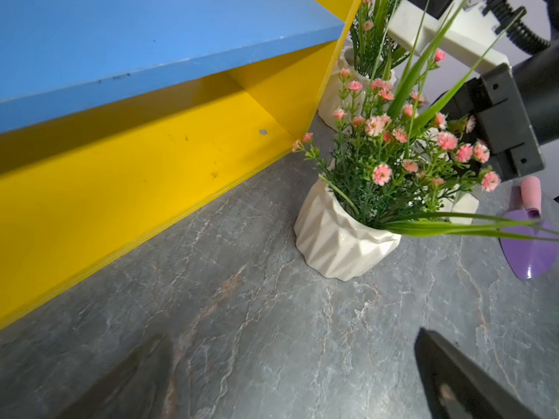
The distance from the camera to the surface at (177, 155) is 27 centimetres.
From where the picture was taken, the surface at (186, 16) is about 15 centimetres away.
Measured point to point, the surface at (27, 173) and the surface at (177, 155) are 12 centimetres apart.
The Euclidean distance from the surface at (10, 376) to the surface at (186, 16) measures 23 centimetres.
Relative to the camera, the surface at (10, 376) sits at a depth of 16 centimetres.
